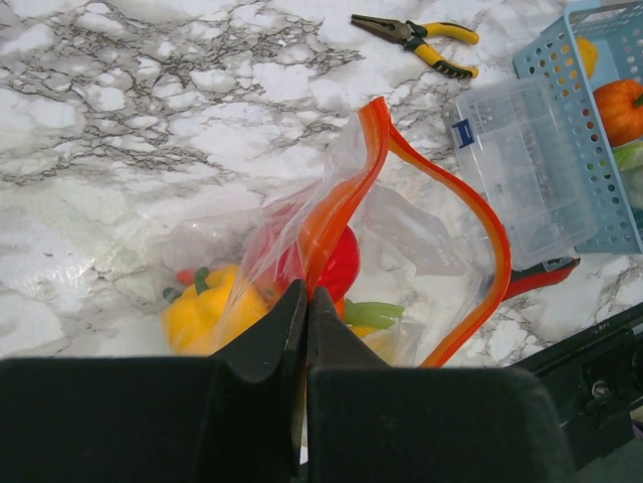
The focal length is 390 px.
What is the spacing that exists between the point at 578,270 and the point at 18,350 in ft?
1.966

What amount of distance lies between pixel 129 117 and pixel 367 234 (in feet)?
0.803

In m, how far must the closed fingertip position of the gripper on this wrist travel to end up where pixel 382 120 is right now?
0.078

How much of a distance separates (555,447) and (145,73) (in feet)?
1.310

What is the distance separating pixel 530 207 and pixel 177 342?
0.384 m

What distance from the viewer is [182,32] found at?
361 millimetres

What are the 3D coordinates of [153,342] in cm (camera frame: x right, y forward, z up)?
(-14.3, 32.7, -8.0)

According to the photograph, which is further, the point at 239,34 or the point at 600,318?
the point at 600,318

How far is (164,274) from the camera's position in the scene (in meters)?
0.335

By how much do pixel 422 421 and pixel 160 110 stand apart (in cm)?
37.7

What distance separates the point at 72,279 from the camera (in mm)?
312

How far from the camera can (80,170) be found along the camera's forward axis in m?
0.321

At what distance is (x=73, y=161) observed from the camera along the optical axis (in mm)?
320

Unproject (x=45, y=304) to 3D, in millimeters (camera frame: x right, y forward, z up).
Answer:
(-218, 304, -45)

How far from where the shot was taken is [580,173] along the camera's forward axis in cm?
46.1

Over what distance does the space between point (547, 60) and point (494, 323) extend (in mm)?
311

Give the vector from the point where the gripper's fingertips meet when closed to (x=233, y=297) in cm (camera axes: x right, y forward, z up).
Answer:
(-5.3, 11.0, -1.5)

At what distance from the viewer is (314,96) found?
400mm

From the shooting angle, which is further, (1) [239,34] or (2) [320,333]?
(1) [239,34]

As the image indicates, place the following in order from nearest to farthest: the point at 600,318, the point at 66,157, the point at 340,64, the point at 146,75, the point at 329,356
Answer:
the point at 329,356 < the point at 66,157 < the point at 146,75 < the point at 340,64 < the point at 600,318

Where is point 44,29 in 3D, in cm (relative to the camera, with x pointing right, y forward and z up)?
(-23.1, 32.2, 17.9)

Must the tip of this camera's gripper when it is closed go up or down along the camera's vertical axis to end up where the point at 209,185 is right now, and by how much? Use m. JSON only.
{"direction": "up", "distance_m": 0.074}

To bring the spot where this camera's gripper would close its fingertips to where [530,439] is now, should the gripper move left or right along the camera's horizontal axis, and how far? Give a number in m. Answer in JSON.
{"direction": "right", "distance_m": 0.022}

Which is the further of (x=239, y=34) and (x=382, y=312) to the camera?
(x=239, y=34)

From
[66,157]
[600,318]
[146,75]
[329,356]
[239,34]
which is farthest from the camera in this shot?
[600,318]

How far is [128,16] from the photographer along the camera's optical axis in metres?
0.346

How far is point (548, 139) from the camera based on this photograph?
455 mm
